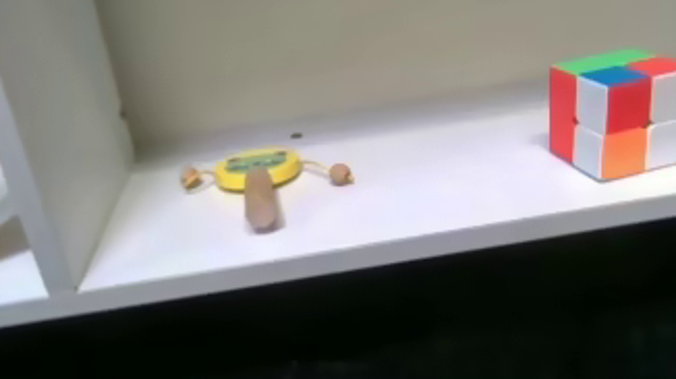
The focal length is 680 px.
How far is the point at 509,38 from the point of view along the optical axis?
0.48 meters

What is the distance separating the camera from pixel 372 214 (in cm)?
34.6

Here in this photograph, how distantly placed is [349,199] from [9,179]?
0.540ft

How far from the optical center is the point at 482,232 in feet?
1.06

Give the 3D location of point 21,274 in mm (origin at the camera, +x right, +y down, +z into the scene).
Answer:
(-155, 42, 330)

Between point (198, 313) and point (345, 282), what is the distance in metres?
0.10

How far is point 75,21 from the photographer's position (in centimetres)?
38.4

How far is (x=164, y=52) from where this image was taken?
0.46 m

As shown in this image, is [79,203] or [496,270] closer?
[79,203]

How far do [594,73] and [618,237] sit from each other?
137 millimetres

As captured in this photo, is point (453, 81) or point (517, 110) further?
point (453, 81)

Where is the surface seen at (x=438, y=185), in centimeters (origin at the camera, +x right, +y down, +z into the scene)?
(5.4, -0.2, 36.6)

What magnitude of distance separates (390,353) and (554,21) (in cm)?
26.6

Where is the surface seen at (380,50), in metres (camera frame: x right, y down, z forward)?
(0.029, -0.095, 0.474)

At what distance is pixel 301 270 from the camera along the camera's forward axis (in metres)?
0.32

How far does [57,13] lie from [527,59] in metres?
0.31

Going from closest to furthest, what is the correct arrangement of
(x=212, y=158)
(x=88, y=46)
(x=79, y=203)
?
(x=79, y=203), (x=88, y=46), (x=212, y=158)

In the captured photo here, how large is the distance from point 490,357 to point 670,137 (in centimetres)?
14.5

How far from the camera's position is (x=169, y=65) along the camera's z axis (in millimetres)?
459

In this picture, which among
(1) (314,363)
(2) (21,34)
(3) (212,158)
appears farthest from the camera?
(3) (212,158)

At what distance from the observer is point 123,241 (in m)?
0.35

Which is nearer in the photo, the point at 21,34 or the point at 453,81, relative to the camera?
the point at 21,34

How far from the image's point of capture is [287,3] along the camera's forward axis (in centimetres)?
45.3
